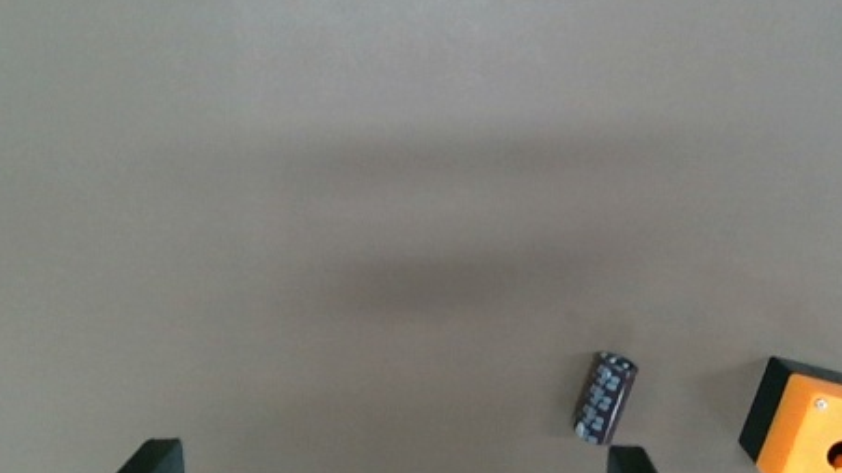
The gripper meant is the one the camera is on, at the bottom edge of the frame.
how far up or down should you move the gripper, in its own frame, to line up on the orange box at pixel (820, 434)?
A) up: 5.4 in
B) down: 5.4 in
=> B) down: 5.4 in
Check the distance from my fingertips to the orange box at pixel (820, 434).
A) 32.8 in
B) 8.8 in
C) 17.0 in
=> C) 17.0 in
